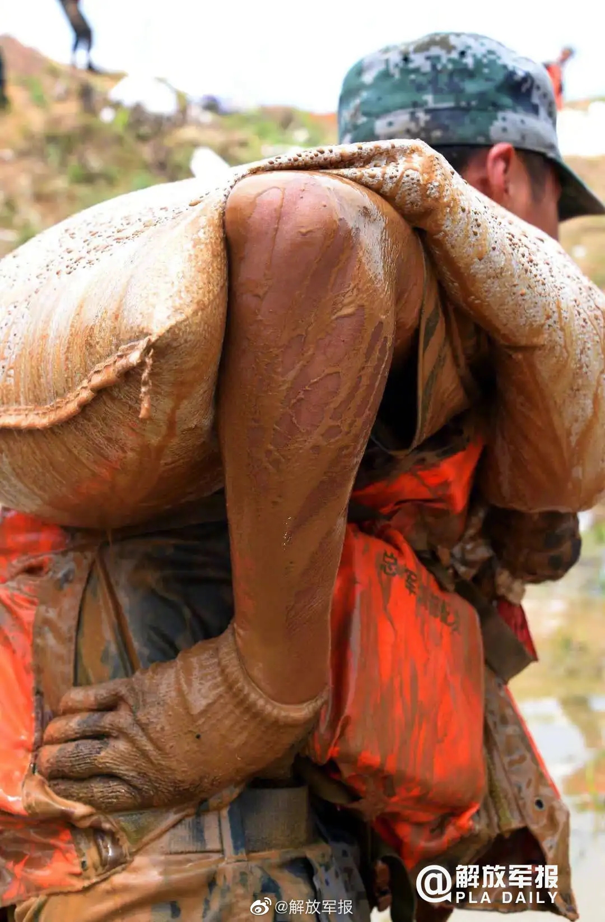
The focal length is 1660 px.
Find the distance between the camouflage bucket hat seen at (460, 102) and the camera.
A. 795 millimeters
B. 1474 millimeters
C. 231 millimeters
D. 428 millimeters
B
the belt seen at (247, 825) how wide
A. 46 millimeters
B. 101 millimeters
A
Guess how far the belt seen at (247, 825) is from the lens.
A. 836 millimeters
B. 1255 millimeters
B
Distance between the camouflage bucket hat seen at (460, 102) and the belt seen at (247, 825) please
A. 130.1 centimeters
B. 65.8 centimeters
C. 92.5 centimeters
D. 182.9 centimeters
B
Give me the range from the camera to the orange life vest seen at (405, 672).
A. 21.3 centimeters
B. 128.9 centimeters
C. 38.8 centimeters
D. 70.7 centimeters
B
